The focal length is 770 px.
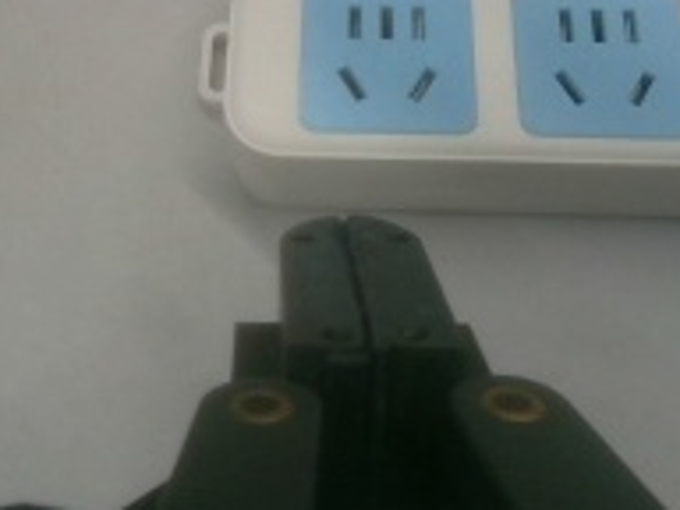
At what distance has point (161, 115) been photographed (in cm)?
17.8

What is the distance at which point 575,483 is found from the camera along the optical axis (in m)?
0.06

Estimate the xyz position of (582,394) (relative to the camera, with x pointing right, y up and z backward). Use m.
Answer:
(0.049, -0.028, -0.163)

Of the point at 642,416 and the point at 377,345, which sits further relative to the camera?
the point at 642,416

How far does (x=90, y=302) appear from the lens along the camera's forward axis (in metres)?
0.16

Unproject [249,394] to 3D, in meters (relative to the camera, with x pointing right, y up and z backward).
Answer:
(-0.009, -0.014, -0.075)

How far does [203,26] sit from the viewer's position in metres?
0.19

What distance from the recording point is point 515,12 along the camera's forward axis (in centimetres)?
15.5

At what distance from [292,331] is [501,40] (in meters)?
0.09

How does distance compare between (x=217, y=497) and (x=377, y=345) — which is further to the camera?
(x=377, y=345)

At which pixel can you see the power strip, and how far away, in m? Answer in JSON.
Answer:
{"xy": [614, 30], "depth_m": 0.155}

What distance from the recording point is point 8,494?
5.96 inches

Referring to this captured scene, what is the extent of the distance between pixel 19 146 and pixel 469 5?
10.6 cm

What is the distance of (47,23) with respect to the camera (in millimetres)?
185

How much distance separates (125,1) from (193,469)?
0.505 ft

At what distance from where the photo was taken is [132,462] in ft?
0.51

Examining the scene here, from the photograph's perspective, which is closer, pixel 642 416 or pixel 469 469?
pixel 469 469

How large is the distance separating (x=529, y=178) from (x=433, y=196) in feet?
0.07
